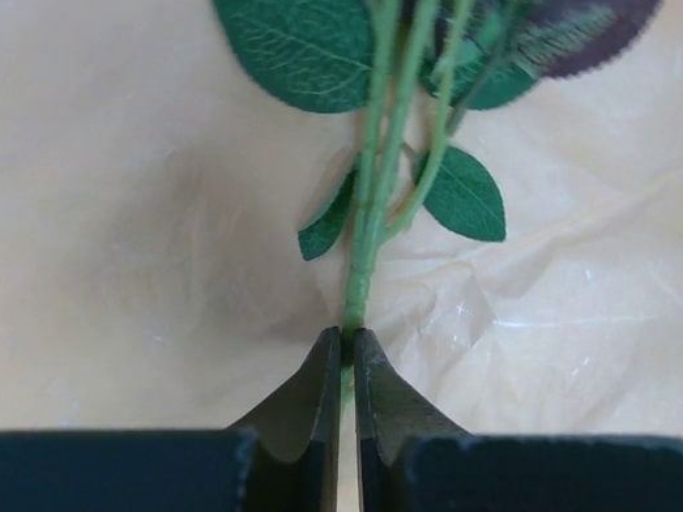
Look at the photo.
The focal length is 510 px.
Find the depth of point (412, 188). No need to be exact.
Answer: 13 centimeters.
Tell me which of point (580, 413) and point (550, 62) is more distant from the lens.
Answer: Point (580, 413).
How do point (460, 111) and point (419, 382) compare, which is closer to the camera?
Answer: Point (460, 111).
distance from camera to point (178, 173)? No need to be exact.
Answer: 13 centimeters.
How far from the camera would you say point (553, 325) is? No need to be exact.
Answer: 15 centimeters.
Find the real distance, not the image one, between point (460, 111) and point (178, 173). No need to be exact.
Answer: 7 centimeters.
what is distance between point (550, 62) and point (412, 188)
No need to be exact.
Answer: 4 centimeters.
